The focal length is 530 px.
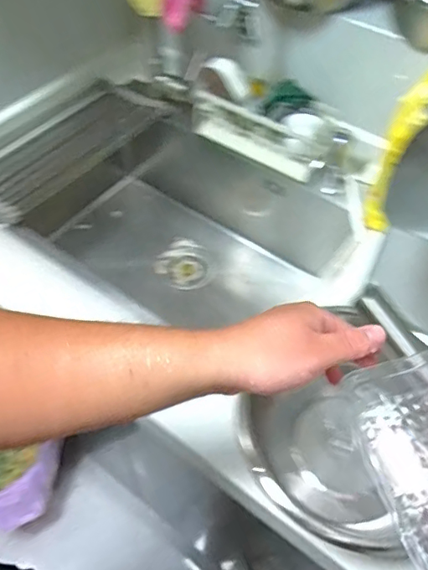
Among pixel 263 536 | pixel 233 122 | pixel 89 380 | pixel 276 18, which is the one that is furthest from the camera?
pixel 263 536

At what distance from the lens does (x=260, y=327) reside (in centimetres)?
36.3

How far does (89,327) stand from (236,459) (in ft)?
1.084

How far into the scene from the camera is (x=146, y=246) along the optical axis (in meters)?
1.048

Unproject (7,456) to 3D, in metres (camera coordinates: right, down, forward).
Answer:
(-0.493, 0.407, 1.318)

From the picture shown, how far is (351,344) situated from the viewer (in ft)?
1.214

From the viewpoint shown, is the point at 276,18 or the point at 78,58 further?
the point at 78,58

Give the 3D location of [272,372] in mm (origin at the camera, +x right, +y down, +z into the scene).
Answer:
(38, 56, 349)

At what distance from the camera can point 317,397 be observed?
0.656 meters

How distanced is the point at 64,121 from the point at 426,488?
83.2cm

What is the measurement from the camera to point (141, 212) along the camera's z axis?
43.04 inches

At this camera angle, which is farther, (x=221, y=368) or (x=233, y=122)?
(x=233, y=122)

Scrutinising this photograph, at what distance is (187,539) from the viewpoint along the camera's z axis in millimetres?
1280

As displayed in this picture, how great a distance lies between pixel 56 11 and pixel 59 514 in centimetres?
109.6

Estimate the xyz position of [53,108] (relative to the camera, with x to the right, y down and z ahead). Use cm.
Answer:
(-29.3, -32.1, 95.1)

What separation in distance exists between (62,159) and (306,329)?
2.247ft

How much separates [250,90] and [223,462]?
56.2 centimetres

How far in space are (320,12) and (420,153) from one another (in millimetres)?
508

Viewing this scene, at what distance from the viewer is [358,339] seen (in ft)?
1.221

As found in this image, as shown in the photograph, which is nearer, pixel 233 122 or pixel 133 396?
pixel 133 396

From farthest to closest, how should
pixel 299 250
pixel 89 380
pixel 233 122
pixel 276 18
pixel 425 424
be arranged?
pixel 299 250, pixel 233 122, pixel 276 18, pixel 425 424, pixel 89 380

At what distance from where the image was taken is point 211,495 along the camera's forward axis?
1315mm

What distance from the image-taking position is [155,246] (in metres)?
1.048
